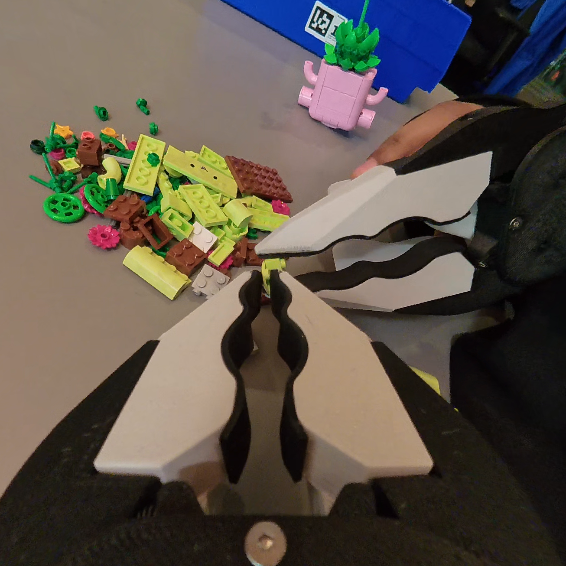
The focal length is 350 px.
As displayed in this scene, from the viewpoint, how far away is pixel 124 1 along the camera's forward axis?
327mm

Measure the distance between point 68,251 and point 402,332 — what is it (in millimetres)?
208

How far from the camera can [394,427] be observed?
0.231 ft

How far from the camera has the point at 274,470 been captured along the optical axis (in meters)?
0.154

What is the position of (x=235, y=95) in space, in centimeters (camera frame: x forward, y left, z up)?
(32.0, 4.2, 16.3)

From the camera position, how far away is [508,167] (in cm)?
15.2

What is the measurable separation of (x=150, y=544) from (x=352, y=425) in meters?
0.042

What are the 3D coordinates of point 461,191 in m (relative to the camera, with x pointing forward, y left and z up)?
(0.151, -0.074, 0.037)

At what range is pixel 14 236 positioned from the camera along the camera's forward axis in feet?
0.545

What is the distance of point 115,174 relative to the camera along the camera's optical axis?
20.0 cm

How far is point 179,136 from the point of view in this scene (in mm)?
258

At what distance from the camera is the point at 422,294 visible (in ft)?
0.568

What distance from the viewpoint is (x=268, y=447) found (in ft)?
0.524

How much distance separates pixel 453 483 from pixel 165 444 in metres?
0.053

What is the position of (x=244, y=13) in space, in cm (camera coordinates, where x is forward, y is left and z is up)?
(42.3, 4.6, 30.7)
